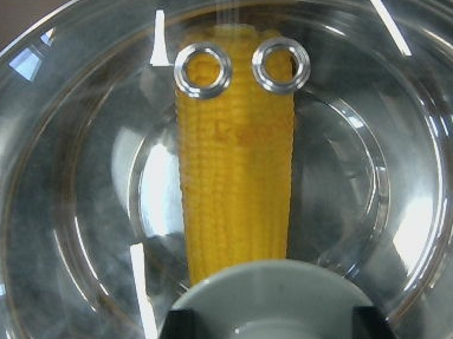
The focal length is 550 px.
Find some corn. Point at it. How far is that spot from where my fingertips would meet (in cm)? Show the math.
Where the fingertips would meet: at (272, 337), depth ≈ 16.0 cm
Corn: at (234, 195), depth ≈ 22.5 cm
Ahead = object depth - fingertip depth = 22.5 - 16.0 = 6.5 cm
Right of the fingertips ≈ -1.1 cm
Down from the fingertips ≈ -3.4 cm
Distance = sqrt(ahead^2 + right^2 + down^2) = sqrt(6.5^2 + (-1.1)^2 + (-3.4)^2) = 7.4 cm
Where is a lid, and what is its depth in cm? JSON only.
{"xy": [419, 207], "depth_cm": 27.2}
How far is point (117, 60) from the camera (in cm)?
21.1
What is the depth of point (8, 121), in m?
0.197
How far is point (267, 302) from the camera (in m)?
0.153
